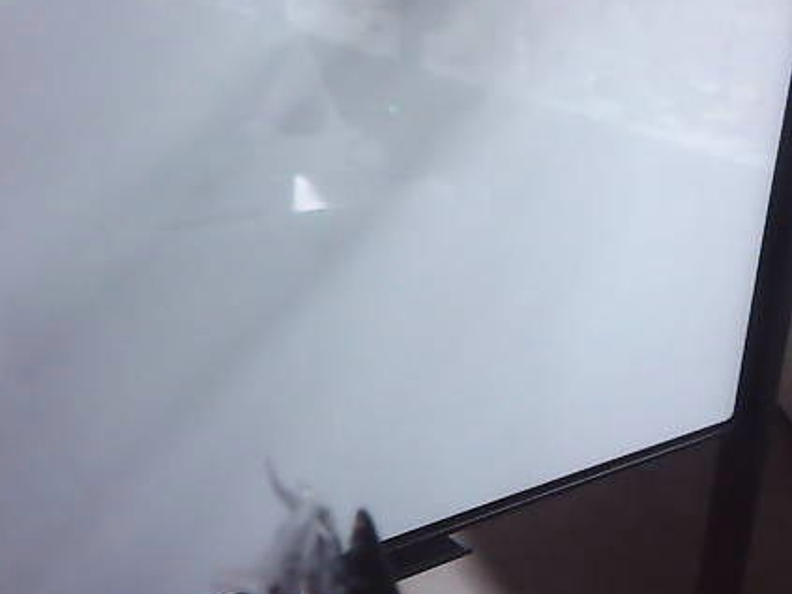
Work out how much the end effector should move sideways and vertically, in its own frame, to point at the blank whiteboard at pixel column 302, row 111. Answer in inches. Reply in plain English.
Go 2.5in left and 4.5in down.
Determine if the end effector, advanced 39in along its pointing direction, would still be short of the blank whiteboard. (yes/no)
no
